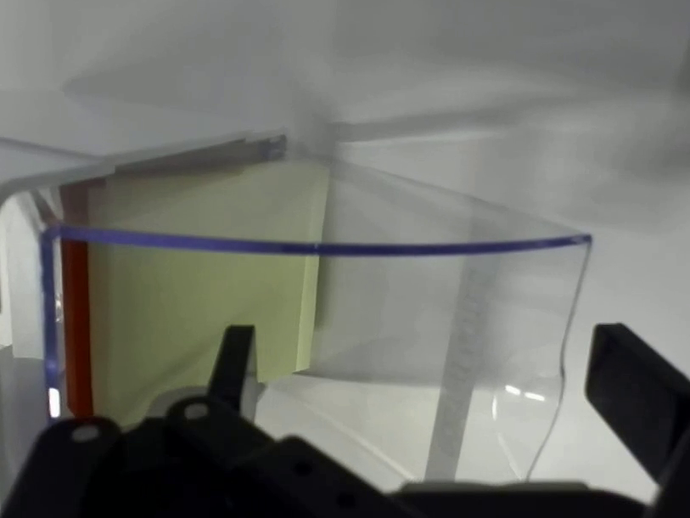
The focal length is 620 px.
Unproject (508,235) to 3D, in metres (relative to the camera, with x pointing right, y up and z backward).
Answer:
(0.055, 0.008, -0.212)

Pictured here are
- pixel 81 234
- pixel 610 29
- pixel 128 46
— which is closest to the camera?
pixel 81 234

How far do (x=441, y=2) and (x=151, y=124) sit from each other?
10.1cm

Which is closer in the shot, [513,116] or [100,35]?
[513,116]

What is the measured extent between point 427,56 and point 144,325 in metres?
0.12

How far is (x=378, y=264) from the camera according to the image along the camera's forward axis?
23.1cm

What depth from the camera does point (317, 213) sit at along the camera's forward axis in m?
0.23

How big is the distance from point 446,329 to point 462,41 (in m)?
0.10

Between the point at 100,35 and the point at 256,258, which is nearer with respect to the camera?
the point at 256,258

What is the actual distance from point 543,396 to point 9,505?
182 mm

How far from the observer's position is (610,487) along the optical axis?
0.742 feet

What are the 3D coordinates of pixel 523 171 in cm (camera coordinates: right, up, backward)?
(5.7, 2.8, -20.5)

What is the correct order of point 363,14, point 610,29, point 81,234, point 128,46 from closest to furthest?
point 81,234 < point 610,29 < point 363,14 < point 128,46

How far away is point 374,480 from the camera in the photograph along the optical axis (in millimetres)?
261

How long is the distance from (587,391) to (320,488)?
10.4 cm

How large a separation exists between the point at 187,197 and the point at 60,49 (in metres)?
0.13

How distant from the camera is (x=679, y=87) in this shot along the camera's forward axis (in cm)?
18.4

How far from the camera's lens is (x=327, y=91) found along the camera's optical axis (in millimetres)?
220

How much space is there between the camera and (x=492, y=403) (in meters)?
0.23

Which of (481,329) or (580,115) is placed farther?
(481,329)

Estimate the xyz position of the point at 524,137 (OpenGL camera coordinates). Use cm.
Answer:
(5.7, 3.8, -20.2)

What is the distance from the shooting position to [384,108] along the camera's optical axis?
0.703ft

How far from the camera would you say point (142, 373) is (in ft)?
0.58
